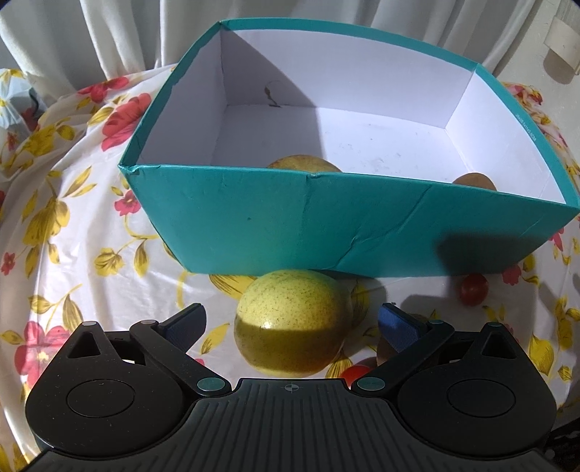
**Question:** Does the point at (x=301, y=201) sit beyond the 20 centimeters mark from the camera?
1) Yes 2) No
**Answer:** 2

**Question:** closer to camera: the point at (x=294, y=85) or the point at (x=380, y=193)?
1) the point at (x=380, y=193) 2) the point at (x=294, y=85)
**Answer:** 1

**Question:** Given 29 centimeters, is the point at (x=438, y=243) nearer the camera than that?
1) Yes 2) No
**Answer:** 1

